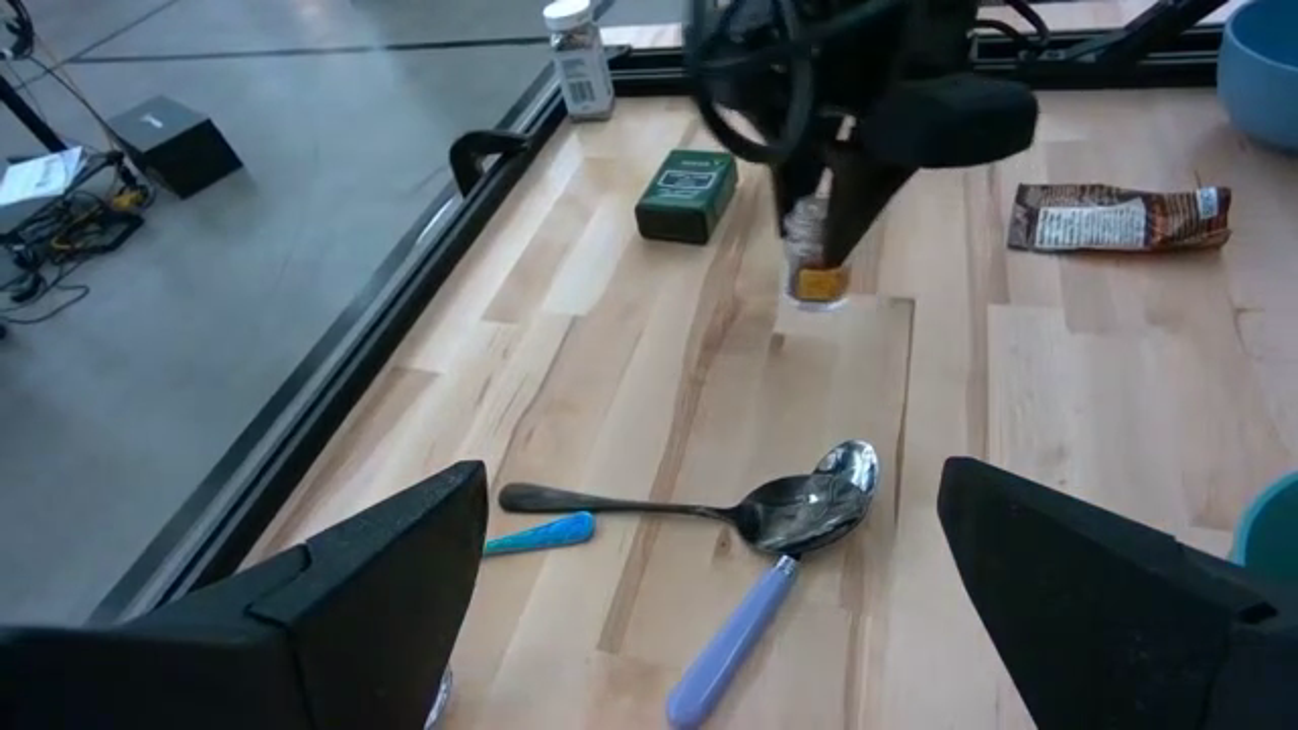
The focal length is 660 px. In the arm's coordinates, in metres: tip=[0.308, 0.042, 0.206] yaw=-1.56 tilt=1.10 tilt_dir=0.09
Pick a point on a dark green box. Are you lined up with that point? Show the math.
Dark green box: at (686, 197)
Going straight down, the gripper lands: below the image
Error right in the image ≈ -0.017 m
Error up in the image ≈ 0.375 m
Image right, in the arm's axes = (cos(yaw), sin(yaw)) = (cos(-1.56), sin(-1.56)) = (0.011, -1.000)
Image up, in the arm's axes = (-sin(yaw), cos(yaw)) = (1.000, 0.011)
Move = error right × image right + error up × image up = -0.017 × (0.011, -1.000) + 0.375 × (1.000, 0.011) = (0.375, 0.021) m
New position = tip + move = (0.308, 0.042) + (0.375, 0.021) = (0.683, 0.063) m
Length of the move = √(0.375² + 0.021²) = 0.376 m
Lined up (within 0.02 m)? 0.376 ≥ 0.02, so no
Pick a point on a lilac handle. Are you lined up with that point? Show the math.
Lilac handle: at (755, 597)
Going straight down, the gripper lands: below the image
Error right in the image ≈ 0.001 m
Error up in the image ≈ 0.072 m
Image right, in the arm's axes = (cos(yaw), sin(yaw)) = (cos(-1.56), sin(-1.56)) = (0.011, -1.000)
Image up, in the arm's axes = (-sin(yaw), cos(yaw)) = (1.000, 0.011)
Move = error right × image right + error up × image up = 0.001 × (0.011, -1.000) + 0.072 × (1.000, 0.011) = (0.072, 0.000) m
New position = tip + move = (0.308, 0.042) + (0.072, 0.000) = (0.380, 0.042) m
Length of the move = √(0.072² + 0.000²) = 0.072 m
Lined up (within 0.02 m)? 0.072 ≥ 0.02, so no
